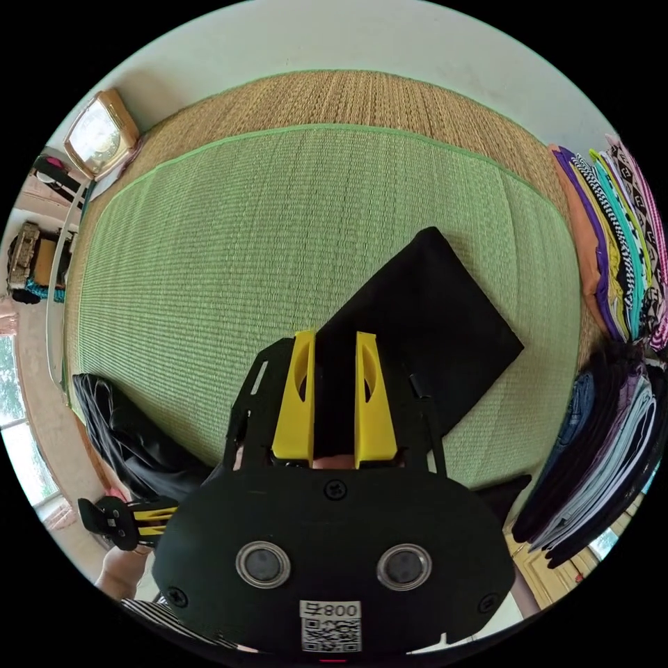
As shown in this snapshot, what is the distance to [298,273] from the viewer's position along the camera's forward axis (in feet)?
0.603

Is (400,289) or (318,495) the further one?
(400,289)

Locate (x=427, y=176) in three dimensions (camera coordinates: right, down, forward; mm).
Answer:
(106, -192, 171)

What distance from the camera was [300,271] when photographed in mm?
184

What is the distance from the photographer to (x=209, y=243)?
7.33 inches

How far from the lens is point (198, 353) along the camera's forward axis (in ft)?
0.639

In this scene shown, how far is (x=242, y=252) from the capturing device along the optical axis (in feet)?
0.607

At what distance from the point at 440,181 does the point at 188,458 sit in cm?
48.4

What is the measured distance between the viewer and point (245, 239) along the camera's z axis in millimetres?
184

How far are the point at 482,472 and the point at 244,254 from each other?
1.345ft

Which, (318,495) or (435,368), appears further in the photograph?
(435,368)

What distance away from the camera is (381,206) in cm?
17.7

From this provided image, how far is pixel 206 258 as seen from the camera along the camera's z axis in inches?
7.38

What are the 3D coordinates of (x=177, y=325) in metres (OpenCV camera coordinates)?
(-0.200, -0.016, 0.195)

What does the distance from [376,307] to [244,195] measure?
203 millimetres

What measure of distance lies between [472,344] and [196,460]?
0.367 m

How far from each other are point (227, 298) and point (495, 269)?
0.989 feet

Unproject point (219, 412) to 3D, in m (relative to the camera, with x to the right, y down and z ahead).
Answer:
(-0.140, 0.087, 0.197)

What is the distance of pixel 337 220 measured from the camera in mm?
179
